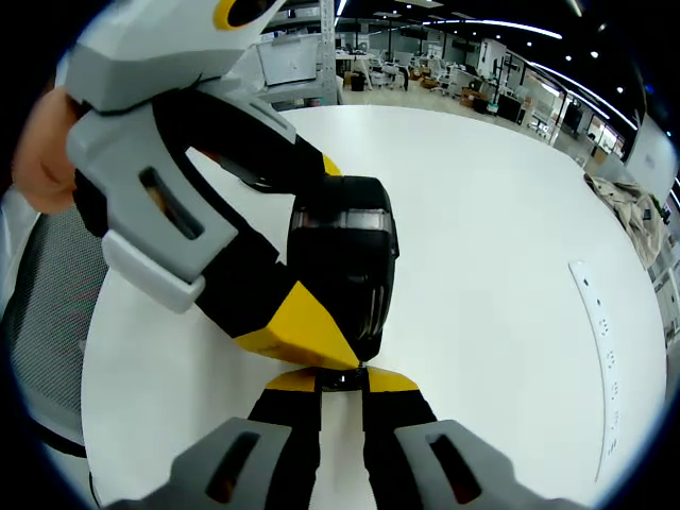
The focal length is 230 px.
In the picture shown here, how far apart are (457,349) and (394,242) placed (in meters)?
0.10

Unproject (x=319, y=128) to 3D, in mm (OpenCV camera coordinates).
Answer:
(-42, -228, 332)

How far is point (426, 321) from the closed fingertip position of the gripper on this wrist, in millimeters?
60

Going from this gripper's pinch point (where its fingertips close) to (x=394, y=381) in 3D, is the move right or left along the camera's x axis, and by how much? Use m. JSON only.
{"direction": "right", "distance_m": 0.018}

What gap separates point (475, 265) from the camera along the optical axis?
16.9 centimetres

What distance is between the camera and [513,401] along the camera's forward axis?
102 millimetres

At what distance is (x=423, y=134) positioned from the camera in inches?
12.70

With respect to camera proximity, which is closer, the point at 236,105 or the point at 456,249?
the point at 236,105

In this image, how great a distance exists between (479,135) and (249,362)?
53.1 cm

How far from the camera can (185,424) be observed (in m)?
0.10

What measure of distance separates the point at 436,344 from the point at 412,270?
0.06m

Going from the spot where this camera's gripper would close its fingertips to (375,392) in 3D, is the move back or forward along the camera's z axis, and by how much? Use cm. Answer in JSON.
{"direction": "back", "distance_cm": 4.6}

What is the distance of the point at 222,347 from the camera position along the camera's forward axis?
13.2 cm

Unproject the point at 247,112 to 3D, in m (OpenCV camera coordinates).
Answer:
(-0.048, -0.075, 0.086)

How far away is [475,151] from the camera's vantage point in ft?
0.98

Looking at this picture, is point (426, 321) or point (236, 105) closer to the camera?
point (236, 105)

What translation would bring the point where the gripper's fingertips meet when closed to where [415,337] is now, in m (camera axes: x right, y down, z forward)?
(0.043, -0.012, 0.012)

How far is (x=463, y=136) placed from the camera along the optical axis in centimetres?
33.5

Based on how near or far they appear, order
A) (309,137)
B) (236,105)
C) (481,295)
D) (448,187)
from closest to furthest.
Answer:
(236,105) < (481,295) < (448,187) < (309,137)

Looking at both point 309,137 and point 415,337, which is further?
point 309,137

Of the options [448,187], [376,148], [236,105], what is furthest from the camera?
[376,148]

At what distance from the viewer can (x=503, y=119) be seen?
294.8 cm

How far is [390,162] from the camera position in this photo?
0.853 feet

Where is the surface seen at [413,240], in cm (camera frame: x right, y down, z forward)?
(5.9, -1.8, 18.5)

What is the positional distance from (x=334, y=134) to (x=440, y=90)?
5076 mm

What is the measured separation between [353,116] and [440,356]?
420 mm

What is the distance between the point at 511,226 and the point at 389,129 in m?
0.25
